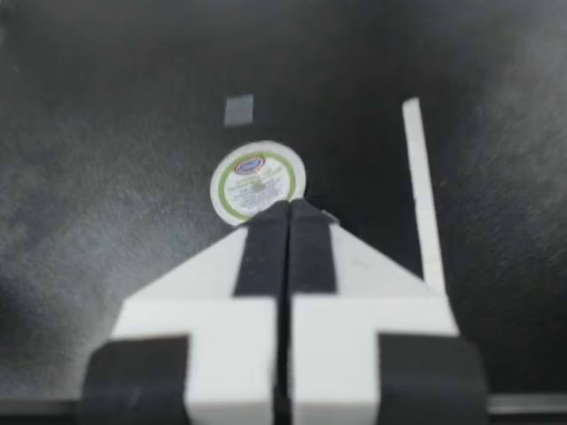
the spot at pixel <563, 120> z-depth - 0.309 metres
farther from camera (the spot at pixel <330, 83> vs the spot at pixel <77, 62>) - the spot at pixel <77, 62>
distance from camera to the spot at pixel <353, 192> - 0.311 metres
